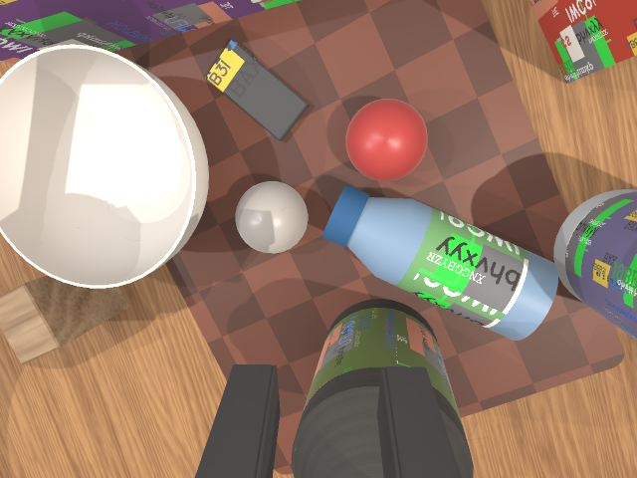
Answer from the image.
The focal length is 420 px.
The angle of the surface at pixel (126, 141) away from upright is 90°.
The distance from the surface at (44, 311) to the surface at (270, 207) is 13 centimeters.
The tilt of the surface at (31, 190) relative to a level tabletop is 67°.
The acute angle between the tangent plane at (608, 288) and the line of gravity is 0°.
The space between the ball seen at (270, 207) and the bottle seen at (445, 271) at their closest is 1 centimeter.
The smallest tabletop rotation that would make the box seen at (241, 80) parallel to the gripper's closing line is 40°.
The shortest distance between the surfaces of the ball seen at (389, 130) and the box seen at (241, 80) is 3 centimeters.
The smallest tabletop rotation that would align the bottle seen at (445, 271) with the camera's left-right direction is 24°.
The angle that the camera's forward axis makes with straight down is 14°.
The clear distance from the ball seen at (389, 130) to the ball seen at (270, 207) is 3 centimeters.
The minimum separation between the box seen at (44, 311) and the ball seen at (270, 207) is 10 centimeters.
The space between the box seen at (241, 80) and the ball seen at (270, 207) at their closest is 2 centimeters.
